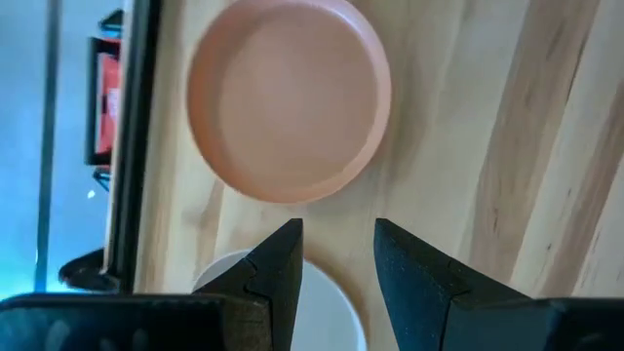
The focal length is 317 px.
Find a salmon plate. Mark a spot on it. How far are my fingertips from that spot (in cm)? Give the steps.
Where the fingertips would meet: pixel (343, 233), depth ≈ 11.0 cm
Salmon plate: pixel (287, 98), depth ≈ 28.8 cm
Ahead = object depth - fingertip depth = 28.8 - 11.0 = 17.8 cm
Right of the fingertips ≈ -3.4 cm
Down from the fingertips ≈ -9.2 cm
Total distance = √(ahead² + right² + down²) = √(17.8² + (-3.4)² + (-9.2)²) = 20.3 cm
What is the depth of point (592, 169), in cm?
23.3
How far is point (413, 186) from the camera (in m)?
0.27
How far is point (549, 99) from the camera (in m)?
0.23
